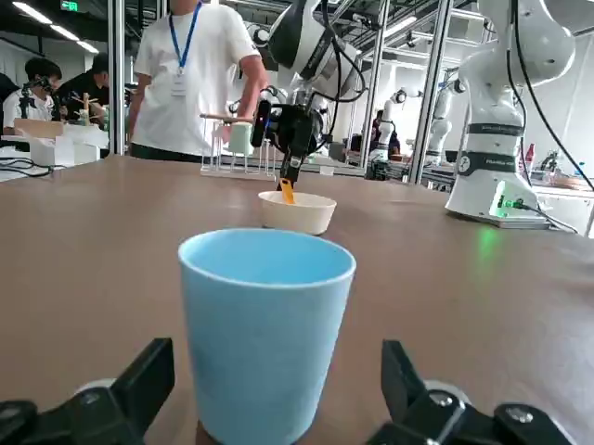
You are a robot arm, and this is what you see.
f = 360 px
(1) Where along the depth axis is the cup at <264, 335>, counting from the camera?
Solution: 13.1 centimeters
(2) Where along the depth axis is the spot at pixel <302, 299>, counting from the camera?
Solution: 12.9 centimeters
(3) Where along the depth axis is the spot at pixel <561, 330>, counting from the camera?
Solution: 30.8 centimeters
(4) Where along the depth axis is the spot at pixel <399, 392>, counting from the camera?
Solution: 11.2 centimeters
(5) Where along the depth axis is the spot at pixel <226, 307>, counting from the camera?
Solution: 12.8 centimeters
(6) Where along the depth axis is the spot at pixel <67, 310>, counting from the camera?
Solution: 25.5 centimeters
